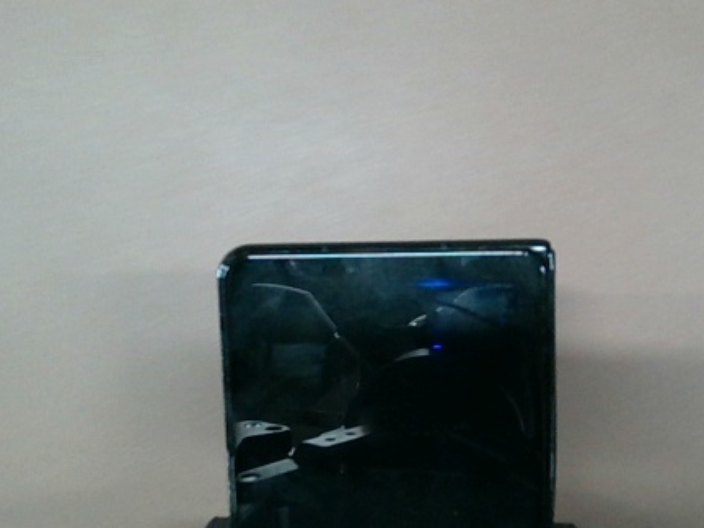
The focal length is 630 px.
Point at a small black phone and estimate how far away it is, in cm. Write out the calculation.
Pixel: (390, 365)
Edges: (231, 468), (553, 464)
Apparent size = √((553 − 231)² + (468 − 464)²) = 322 px
True size ≈ 7.0 cm
Depth = focal length × true size / apparent size = 630 × 7.0 / 322 = 13.7 cm
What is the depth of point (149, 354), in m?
0.19
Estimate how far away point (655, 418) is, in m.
0.20
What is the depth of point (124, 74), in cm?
18.3
